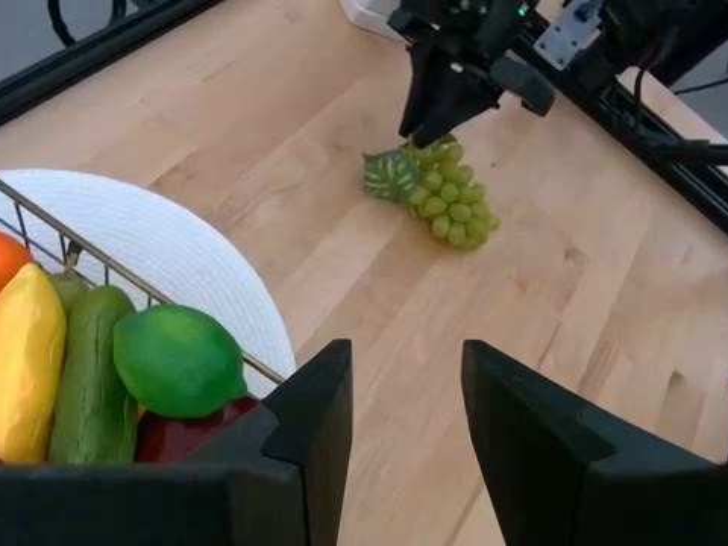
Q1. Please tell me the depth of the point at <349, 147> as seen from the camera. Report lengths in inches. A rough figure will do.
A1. 20

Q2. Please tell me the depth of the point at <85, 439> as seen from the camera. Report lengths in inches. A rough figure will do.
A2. 9

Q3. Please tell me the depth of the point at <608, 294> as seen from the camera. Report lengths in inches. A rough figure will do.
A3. 22

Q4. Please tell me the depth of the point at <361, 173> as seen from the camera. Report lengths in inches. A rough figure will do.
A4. 20

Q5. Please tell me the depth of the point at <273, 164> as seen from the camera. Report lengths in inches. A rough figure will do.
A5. 18

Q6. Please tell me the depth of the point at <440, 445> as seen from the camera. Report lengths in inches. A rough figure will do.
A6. 16

